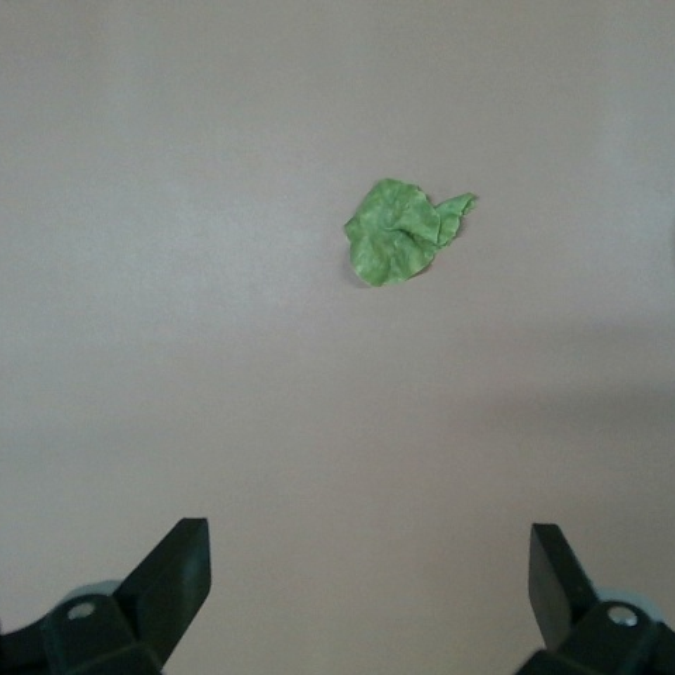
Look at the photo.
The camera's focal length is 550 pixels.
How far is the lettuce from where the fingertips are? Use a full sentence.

The straight-line distance between the gripper tips and the lettuce is 0.441m.

